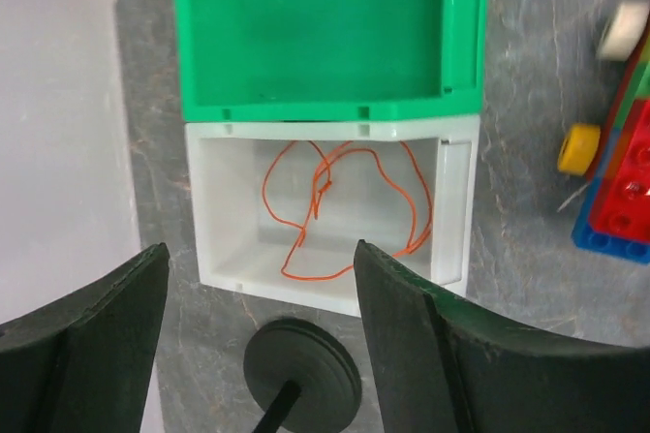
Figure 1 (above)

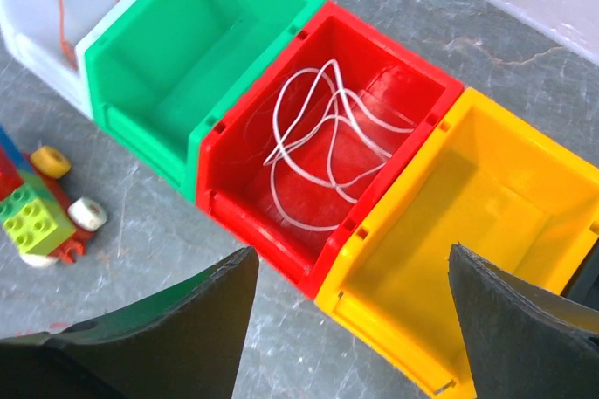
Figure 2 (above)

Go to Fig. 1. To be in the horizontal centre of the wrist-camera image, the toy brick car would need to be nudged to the left.
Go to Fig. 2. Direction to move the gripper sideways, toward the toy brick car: left.
